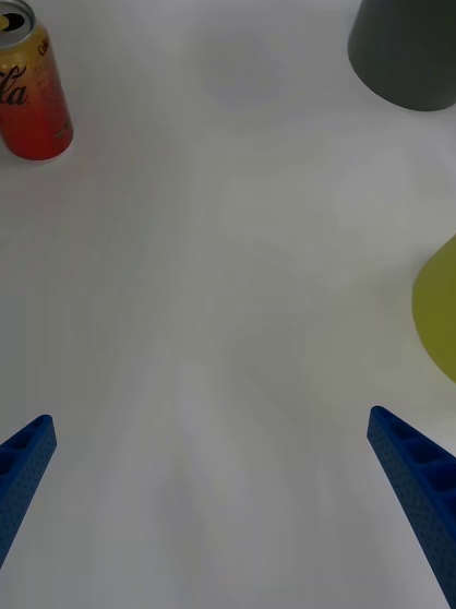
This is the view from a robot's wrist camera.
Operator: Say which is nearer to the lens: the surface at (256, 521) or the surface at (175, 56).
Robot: The surface at (256, 521)
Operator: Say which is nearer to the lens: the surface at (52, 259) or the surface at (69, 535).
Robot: The surface at (69, 535)
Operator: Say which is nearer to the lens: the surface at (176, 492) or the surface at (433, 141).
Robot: The surface at (176, 492)
